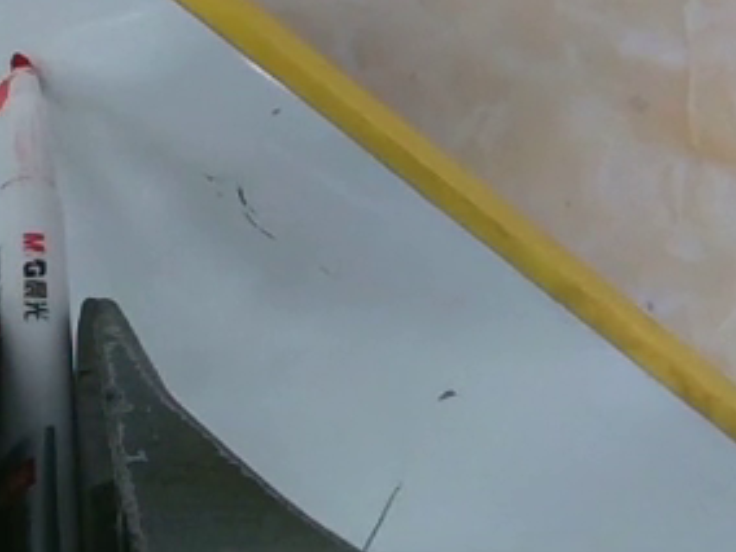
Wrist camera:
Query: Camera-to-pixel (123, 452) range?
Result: 0.092m
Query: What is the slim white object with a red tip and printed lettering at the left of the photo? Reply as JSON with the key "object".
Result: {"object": "marker"}
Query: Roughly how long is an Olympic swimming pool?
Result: An Olympic swimming pool is 50 metres long.
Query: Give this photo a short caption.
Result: Close view of a scuffed, pale board
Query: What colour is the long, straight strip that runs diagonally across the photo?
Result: Yellow
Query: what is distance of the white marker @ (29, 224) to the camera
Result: 0.145m
